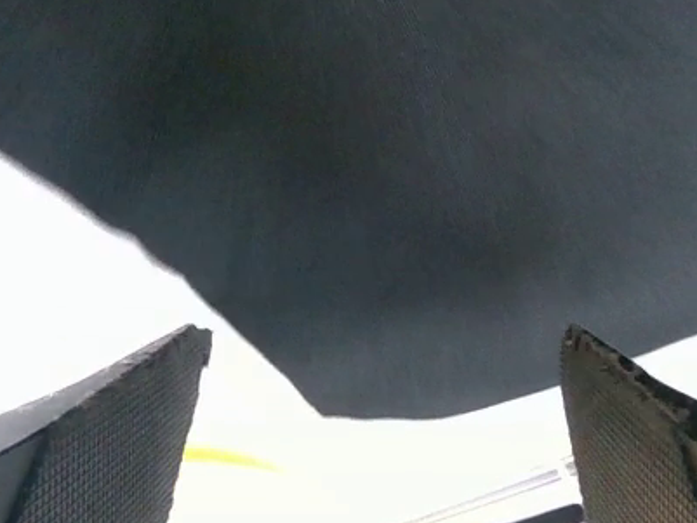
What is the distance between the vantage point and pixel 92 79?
0.123 meters

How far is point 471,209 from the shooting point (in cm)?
15.6

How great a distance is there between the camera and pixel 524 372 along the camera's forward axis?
0.203 metres

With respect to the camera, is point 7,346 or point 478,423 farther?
point 478,423

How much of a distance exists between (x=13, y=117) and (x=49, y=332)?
0.232ft

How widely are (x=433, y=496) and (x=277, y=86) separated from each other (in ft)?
0.787

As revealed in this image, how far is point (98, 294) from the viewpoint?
0.561 feet

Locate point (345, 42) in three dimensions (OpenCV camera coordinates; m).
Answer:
(0.000, -0.039, 0.121)

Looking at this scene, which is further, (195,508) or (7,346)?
(195,508)

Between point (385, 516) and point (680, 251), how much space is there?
8.30 inches

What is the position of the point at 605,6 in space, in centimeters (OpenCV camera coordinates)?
(4.7, -4.7, 12.0)

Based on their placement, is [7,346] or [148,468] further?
[7,346]

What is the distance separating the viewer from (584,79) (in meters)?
0.132

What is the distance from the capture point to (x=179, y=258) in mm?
162

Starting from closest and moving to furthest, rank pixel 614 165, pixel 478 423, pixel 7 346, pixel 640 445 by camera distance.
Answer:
pixel 640 445 → pixel 614 165 → pixel 7 346 → pixel 478 423

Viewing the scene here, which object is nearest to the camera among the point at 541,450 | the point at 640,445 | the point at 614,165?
the point at 640,445

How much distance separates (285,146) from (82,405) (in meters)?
0.063

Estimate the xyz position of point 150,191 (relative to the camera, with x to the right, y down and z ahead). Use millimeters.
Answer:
(-41, -14, 146)

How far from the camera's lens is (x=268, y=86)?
12.7 centimetres

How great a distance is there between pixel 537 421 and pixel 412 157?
16.4 cm

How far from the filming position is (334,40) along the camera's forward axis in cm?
12.1

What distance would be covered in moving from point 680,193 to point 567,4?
0.062 m

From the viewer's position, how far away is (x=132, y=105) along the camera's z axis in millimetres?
129
